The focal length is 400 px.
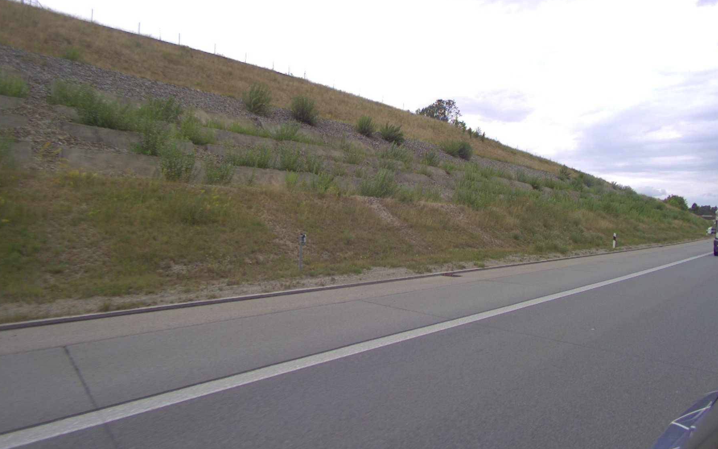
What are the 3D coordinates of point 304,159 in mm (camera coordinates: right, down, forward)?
(-3155, -3588, 23162)

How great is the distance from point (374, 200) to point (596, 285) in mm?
10724

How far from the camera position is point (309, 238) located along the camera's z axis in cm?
1328

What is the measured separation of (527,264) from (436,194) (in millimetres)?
9418

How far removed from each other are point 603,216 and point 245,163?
115 ft

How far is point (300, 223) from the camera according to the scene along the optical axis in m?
13.9

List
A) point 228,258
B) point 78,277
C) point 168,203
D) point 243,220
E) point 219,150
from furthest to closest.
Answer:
point 219,150
point 243,220
point 168,203
point 228,258
point 78,277

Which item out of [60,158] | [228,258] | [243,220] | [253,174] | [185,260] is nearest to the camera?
[185,260]

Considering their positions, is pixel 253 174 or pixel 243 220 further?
pixel 253 174

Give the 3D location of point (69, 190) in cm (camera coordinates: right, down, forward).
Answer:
(-778, -88, 1084)

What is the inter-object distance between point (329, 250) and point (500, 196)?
18.2 meters

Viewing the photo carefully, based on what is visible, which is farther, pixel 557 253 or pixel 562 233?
pixel 562 233

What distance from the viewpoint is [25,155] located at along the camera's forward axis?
12803 millimetres

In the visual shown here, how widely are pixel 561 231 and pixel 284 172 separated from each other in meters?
17.9

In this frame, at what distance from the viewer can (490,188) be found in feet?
99.8

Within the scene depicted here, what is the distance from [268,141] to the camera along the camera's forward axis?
24.1 meters

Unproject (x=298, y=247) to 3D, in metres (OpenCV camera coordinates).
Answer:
(-1.87, 0.68, 12.40)

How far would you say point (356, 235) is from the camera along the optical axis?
14519 mm

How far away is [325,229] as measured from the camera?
46.7 ft

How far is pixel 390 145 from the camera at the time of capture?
33331 millimetres

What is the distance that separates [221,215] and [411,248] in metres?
7.02

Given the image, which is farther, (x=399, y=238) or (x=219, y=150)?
(x=219, y=150)

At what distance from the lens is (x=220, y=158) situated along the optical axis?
62.5ft
